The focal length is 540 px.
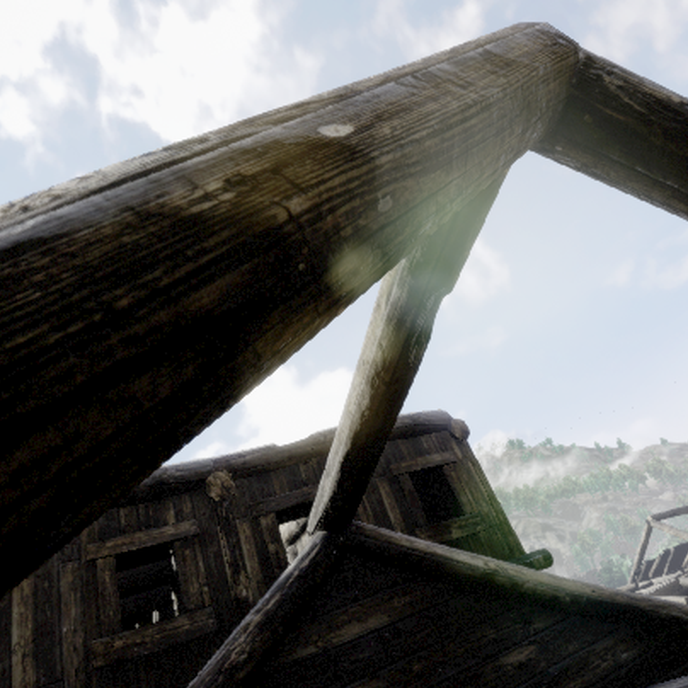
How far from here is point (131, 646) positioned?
6.78m

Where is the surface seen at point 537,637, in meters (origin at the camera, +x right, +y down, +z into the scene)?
(1.98, 2.97, 5.48)

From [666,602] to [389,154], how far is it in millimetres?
6804

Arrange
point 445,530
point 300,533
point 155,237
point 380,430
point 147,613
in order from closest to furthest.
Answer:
point 155,237 < point 380,430 < point 445,530 < point 300,533 < point 147,613

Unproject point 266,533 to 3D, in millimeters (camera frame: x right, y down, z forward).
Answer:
(-1064, 2685, 8029)

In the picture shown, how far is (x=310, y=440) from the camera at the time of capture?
29.8 ft

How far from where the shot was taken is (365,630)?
5167 mm

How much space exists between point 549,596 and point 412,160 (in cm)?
578

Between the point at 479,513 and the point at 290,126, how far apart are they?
9.13 metres

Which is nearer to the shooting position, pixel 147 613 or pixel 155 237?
pixel 155 237

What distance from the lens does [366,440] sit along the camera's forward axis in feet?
14.4

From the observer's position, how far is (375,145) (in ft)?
3.57

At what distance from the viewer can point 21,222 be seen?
72 cm

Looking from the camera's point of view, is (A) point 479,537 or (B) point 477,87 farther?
(A) point 479,537

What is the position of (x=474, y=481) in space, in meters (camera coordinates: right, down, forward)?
(2.35, 2.42, 9.63)

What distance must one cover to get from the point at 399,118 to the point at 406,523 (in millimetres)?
8345

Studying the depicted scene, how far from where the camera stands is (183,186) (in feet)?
2.77

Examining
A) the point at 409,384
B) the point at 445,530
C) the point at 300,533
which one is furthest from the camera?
the point at 300,533

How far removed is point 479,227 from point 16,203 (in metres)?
2.40

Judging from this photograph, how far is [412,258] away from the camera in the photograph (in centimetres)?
298

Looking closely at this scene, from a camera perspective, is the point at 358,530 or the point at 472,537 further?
the point at 472,537

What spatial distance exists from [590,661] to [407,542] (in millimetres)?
2186

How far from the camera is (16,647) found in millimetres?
6551
